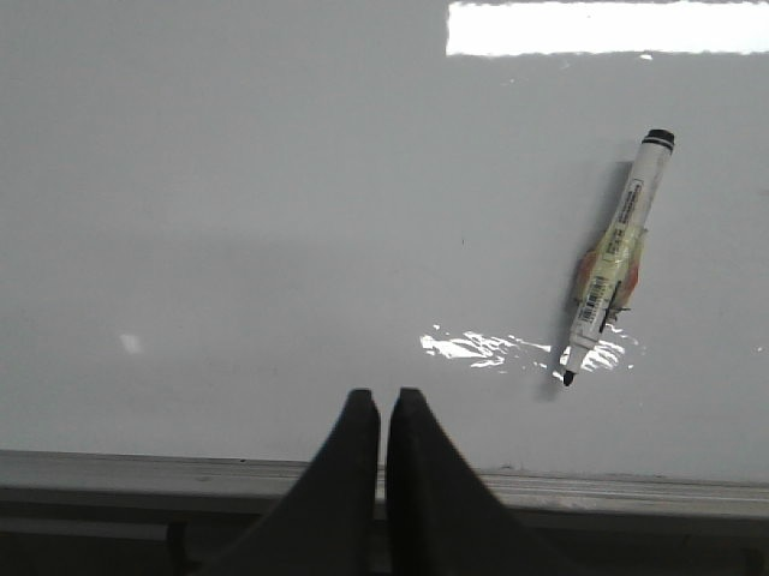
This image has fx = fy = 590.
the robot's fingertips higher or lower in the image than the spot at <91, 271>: lower
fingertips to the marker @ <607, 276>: 8.4 inches
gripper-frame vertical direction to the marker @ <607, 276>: down
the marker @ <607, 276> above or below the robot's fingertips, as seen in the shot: above
